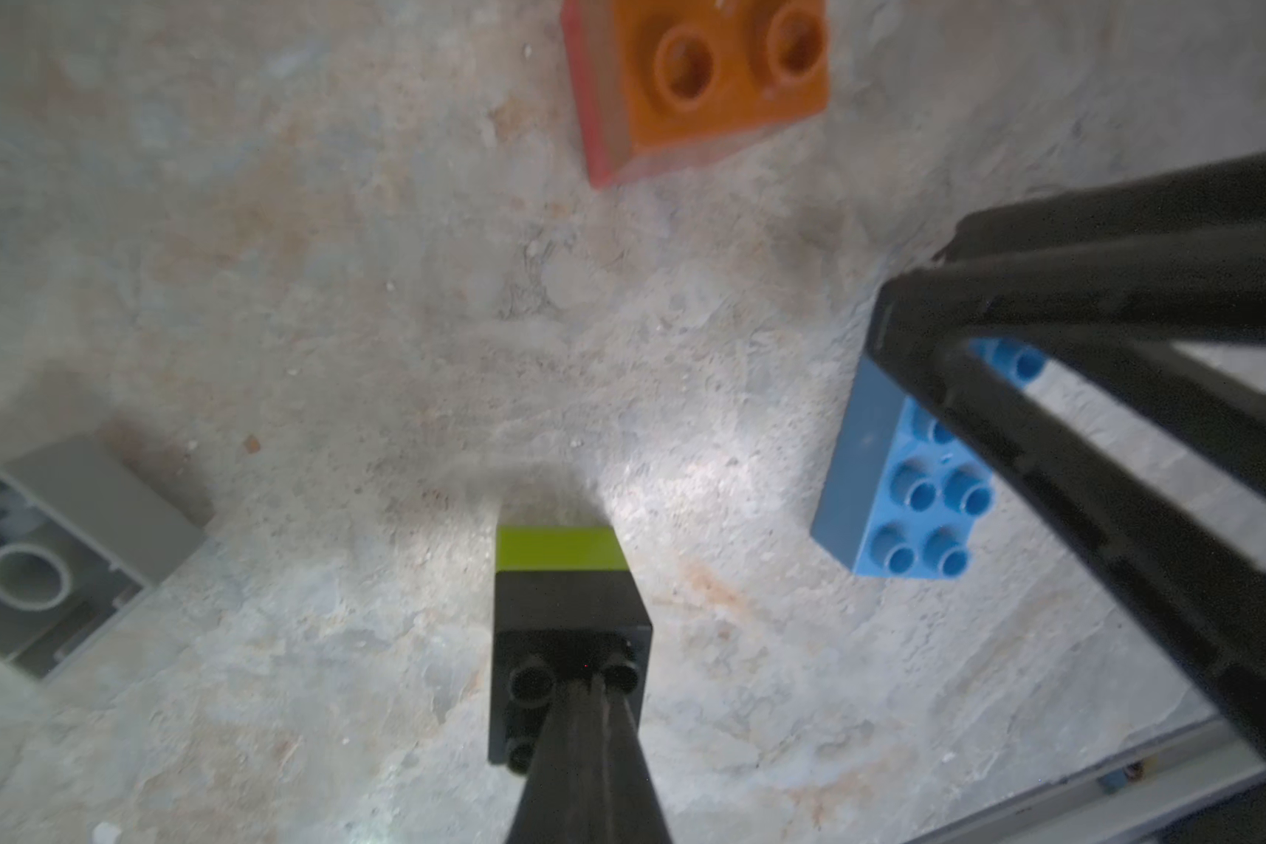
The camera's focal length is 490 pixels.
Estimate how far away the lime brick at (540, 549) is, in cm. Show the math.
Real size: about 2.9 cm
Edges: (496, 549), (621, 549)
Size in the image = 621 - 496 = 125 px
Distance from the camera = focal length * real size / size in the image = 490 * 2.9 / 125 = 11.4 cm
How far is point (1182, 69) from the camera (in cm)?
11.6
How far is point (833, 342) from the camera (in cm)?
12.2
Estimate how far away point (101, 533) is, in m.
0.092
